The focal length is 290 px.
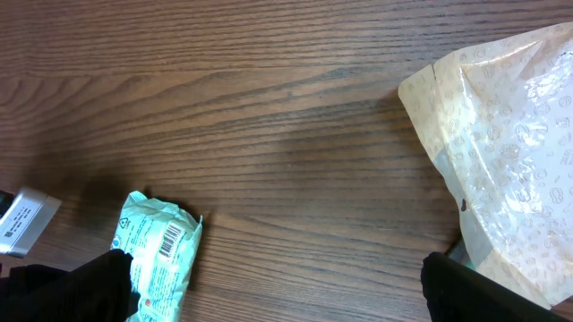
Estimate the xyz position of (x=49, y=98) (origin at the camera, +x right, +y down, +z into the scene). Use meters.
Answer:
(-0.236, -0.062, 0.290)

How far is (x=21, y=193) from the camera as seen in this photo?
0.620 feet

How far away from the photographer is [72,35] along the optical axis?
0.27 meters

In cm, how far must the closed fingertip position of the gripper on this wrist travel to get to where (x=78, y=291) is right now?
5.6

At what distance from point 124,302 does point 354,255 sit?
0.579 ft

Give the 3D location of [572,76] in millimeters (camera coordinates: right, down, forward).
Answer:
(131, -38, 130)

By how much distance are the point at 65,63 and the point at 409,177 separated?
0.33m

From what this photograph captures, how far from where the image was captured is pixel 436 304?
8.8 centimetres

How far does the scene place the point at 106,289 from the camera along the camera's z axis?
8.0cm

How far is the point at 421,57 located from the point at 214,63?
0.15 meters

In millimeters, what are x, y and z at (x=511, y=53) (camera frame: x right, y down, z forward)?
(111, -52, 140)

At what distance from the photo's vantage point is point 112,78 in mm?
265

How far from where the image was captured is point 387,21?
0.641ft

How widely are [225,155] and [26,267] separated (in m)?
0.17

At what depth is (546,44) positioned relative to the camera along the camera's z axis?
0.13 metres

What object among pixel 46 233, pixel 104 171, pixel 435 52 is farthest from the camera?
pixel 46 233

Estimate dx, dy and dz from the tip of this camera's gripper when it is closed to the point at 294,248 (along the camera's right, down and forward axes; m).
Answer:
(0.009, 0.039, 0.146)

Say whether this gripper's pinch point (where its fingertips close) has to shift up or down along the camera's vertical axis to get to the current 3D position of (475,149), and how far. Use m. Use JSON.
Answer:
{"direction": "up", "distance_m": 0.040}

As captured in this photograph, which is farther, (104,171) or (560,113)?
(104,171)

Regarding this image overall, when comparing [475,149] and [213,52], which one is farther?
[213,52]

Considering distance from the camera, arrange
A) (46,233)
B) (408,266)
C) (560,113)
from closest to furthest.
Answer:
(560,113), (408,266), (46,233)

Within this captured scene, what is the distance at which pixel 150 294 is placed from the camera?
242mm

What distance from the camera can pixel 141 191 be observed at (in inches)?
10.86

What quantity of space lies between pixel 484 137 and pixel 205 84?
198 mm

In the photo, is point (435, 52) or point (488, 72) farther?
point (435, 52)

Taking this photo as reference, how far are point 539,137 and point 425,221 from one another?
3.56 inches

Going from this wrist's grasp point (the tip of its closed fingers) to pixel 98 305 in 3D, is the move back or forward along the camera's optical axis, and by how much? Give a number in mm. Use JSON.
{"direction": "back", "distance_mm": 17}
